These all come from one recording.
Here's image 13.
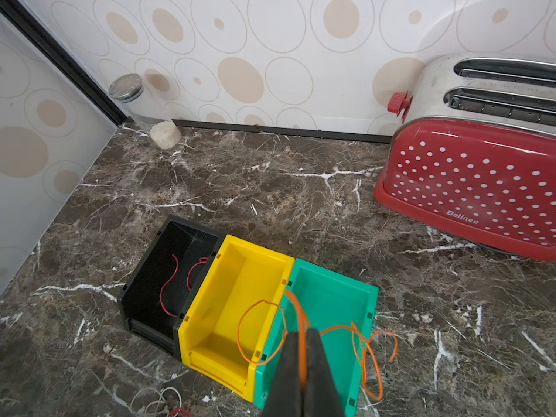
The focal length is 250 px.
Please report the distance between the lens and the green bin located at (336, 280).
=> 336 mm
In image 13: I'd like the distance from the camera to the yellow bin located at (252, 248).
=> 387 mm
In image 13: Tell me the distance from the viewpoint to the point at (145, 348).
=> 440 mm
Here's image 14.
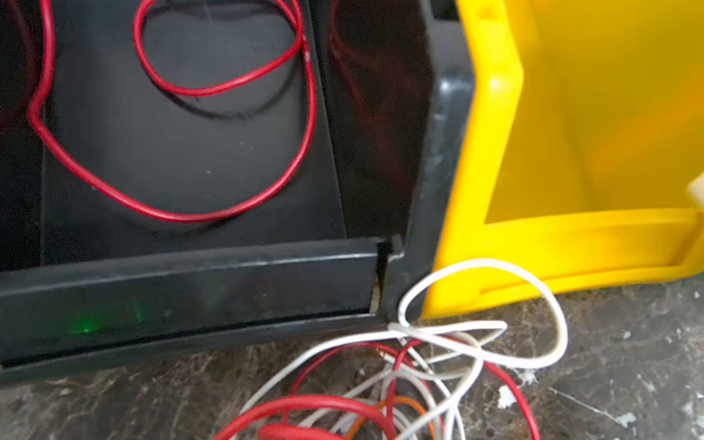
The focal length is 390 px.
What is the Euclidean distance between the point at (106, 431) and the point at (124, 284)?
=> 56 mm
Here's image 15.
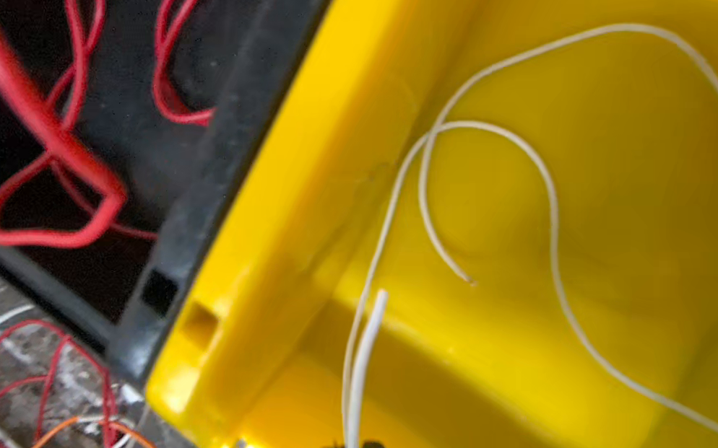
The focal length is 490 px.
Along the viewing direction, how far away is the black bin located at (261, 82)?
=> 80 mm
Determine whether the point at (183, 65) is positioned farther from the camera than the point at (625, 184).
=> yes
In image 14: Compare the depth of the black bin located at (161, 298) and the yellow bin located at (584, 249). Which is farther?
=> the yellow bin
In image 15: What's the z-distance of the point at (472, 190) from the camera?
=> 147 mm
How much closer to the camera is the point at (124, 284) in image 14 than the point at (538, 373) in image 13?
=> 209 mm
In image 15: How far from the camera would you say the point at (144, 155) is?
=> 173 mm
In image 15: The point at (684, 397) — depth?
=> 135 mm
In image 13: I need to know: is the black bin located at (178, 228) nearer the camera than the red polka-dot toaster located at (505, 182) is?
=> no
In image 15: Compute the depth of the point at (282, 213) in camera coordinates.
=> 81 mm
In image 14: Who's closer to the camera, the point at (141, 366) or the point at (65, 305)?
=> the point at (65, 305)
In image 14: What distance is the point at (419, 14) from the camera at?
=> 86 mm
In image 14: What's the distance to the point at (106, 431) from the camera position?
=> 110 mm
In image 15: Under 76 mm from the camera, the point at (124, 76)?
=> no
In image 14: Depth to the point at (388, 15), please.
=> 100 mm
